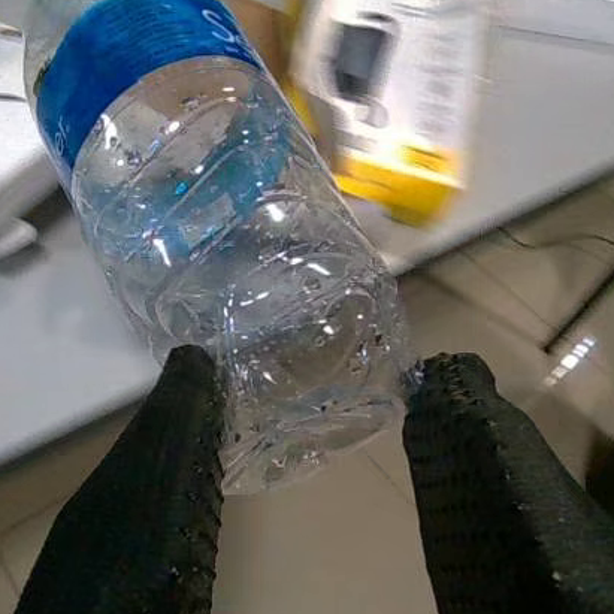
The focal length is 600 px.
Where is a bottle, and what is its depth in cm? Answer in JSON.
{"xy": [223, 235], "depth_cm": 10.6}
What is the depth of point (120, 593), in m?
0.056
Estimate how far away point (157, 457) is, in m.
0.071
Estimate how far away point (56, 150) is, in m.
0.123
